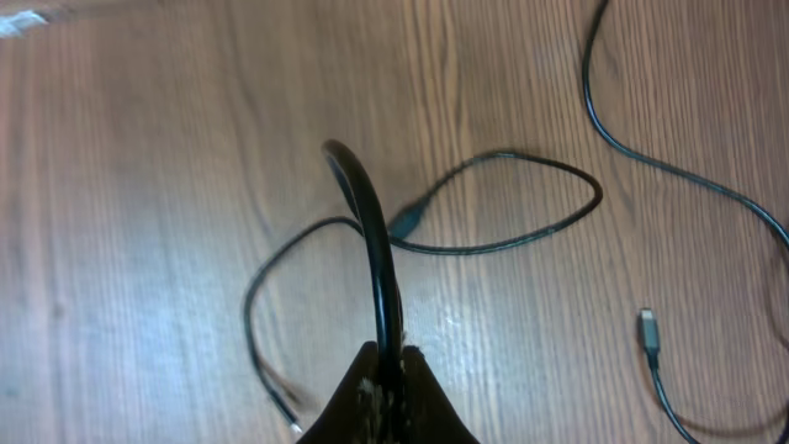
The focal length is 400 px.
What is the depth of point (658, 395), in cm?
31.8
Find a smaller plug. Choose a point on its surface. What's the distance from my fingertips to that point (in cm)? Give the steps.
Where the fingertips would meet: pixel (392, 364), depth ≈ 9.5 cm
Smaller plug: pixel (647, 321), depth ≈ 31.5 cm
Ahead = object depth - fingertip depth = 31.5 - 9.5 = 22.0 cm
Right of the fingertips ≈ 20.0 cm
Down from the fingertips ≈ 4.5 cm
Total distance = √(ahead² + right² + down²) = √(22.0² + 20.0² + 4.5²) = 30.1 cm
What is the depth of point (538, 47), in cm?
30.9
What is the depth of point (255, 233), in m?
0.317
